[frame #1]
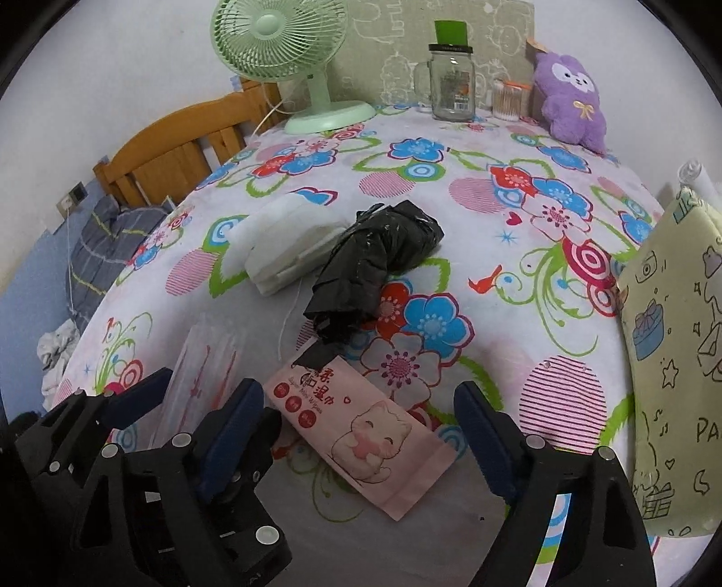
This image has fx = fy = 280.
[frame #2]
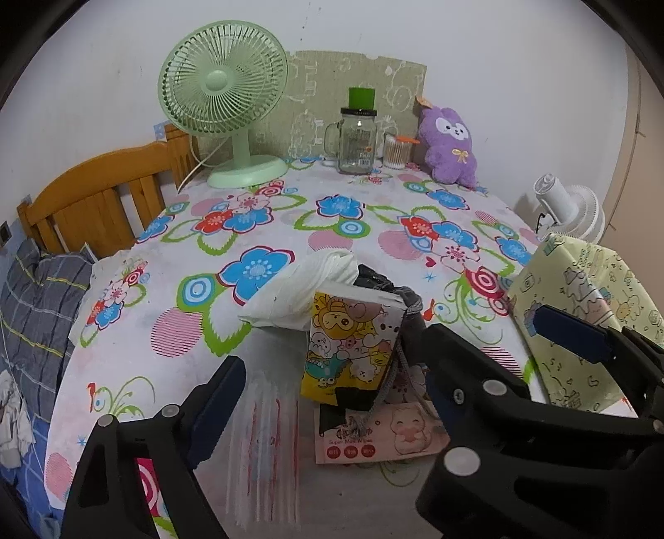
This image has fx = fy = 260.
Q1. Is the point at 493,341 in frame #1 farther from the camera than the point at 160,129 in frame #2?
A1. Nope.

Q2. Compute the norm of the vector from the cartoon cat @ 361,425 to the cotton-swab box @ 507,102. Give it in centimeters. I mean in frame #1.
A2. About 55.5 centimeters.

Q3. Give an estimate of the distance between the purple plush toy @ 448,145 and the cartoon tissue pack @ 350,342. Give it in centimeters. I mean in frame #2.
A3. About 54.0 centimeters.

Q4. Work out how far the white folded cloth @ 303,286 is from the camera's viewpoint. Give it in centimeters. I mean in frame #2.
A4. About 17.7 centimeters.

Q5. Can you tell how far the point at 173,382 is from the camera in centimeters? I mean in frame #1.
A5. About 12.3 centimeters.

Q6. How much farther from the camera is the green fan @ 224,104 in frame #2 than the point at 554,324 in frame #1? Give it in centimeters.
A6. 15.6 centimeters.

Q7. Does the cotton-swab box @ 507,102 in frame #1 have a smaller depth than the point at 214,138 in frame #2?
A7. Yep.

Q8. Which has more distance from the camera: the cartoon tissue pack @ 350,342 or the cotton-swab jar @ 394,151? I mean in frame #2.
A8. The cotton-swab jar.

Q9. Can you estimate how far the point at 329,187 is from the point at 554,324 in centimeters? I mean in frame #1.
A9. About 23.1 centimeters.

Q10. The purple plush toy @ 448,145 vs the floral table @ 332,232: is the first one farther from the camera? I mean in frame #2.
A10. Yep.

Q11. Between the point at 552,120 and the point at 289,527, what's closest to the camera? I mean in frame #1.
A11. The point at 289,527.

